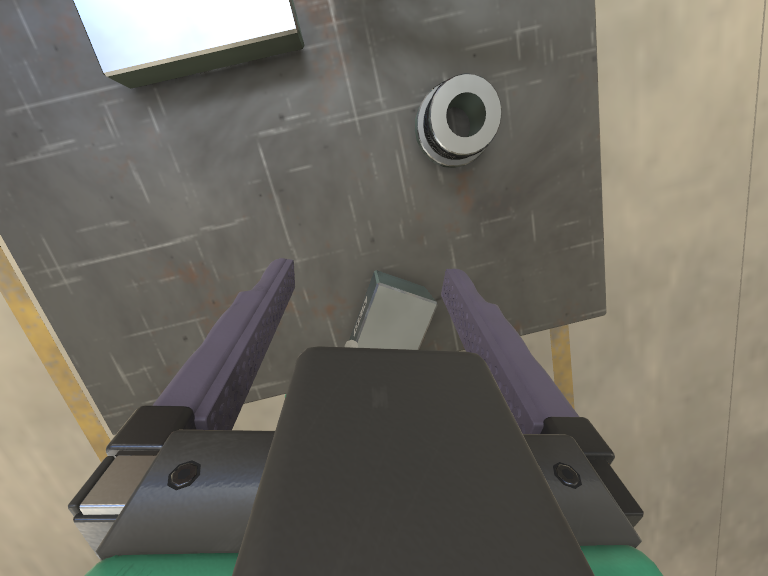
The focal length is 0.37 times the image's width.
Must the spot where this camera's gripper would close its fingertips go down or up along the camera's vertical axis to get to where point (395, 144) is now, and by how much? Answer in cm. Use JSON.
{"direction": "up", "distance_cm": 13.4}

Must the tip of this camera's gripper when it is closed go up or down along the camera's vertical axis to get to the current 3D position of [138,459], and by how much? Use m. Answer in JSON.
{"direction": "down", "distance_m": 0.040}

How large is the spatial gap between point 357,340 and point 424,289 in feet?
0.292

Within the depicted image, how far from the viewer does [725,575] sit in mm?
1738

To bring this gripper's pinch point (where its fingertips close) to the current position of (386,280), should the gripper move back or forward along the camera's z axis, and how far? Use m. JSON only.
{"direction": "forward", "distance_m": 0.125}

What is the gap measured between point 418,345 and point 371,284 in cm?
7.6

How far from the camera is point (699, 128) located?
110.1 cm

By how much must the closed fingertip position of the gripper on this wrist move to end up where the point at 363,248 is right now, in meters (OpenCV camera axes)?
(-0.014, -0.036, 0.155)

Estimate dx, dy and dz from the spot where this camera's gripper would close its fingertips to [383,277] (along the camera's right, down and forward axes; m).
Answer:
(0.007, -0.005, 0.134)

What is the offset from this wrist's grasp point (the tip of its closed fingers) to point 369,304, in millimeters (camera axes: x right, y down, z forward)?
(-6, 21, 110)

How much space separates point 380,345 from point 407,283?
0.235ft

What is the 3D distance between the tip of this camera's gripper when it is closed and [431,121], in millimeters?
170

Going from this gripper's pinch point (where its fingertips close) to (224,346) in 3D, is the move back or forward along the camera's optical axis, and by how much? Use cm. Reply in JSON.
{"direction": "back", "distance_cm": 7.4}

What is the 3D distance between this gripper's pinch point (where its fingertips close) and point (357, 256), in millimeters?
160

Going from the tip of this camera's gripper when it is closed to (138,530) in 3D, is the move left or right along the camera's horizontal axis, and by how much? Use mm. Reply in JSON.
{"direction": "left", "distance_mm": 28}

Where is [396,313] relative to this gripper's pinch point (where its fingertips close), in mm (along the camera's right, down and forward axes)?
(19, 29, 112)

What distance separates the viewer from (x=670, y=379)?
53.88 inches

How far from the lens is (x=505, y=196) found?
320 millimetres

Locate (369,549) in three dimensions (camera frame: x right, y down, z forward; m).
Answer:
(-0.001, 0.022, 0.026)

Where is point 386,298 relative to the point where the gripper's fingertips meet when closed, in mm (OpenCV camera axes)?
(10, 15, 108)
